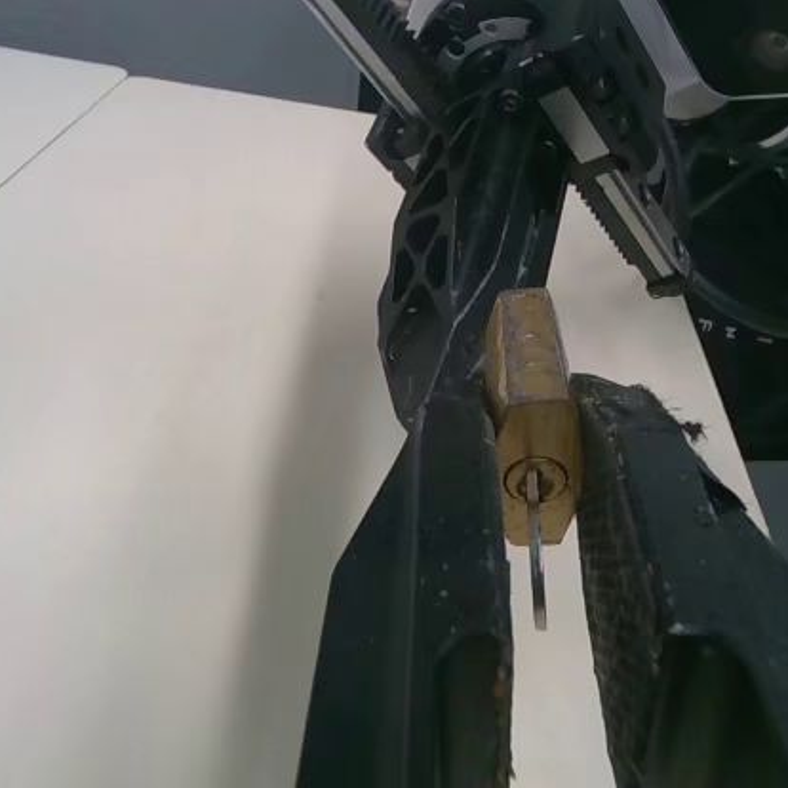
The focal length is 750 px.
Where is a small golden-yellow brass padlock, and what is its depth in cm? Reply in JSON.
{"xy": [531, 415], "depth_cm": 8.9}
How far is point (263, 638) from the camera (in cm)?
22.8
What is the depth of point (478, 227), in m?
0.126
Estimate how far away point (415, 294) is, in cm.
12.2
